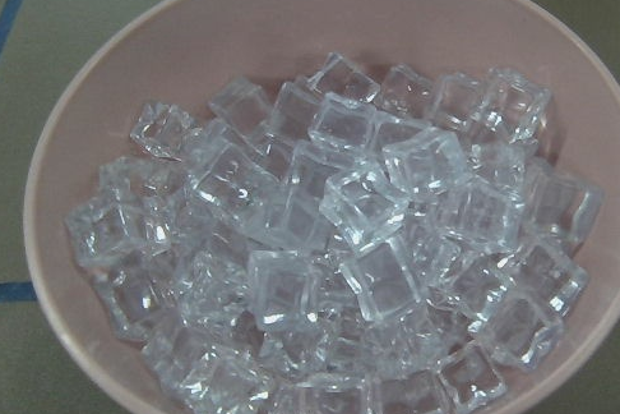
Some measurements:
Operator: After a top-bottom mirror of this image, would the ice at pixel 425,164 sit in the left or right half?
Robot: right
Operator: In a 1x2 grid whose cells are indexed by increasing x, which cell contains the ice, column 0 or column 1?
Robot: column 1
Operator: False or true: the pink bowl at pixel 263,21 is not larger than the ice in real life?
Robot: false
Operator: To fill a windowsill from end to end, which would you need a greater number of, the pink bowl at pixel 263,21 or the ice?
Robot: the ice
